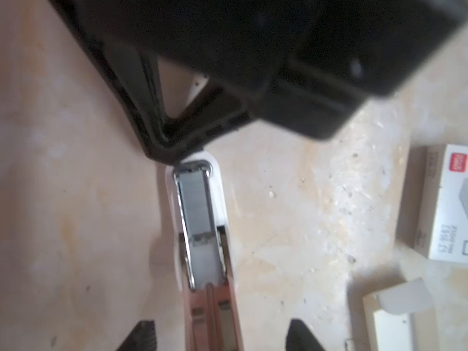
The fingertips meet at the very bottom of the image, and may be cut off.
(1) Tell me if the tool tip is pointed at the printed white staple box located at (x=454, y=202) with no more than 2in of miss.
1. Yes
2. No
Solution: 2. No
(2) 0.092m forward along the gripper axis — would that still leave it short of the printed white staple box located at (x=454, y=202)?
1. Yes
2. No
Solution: 2. No
